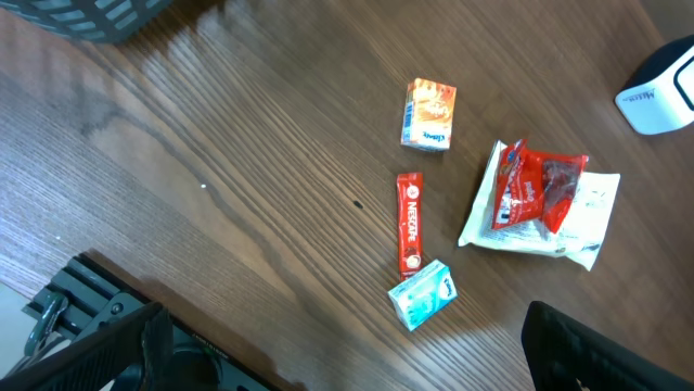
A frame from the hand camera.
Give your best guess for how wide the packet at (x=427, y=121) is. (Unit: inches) approx. 2.1 in
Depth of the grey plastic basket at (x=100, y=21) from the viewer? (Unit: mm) approx. 268 mm
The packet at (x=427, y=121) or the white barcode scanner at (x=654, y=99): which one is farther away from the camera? the white barcode scanner
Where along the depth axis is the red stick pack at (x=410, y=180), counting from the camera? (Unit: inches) approx. 16.3 in
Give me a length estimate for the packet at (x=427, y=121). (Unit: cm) approx. 7.7 cm
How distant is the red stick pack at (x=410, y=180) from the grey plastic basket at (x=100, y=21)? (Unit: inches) approx. 12.7 in
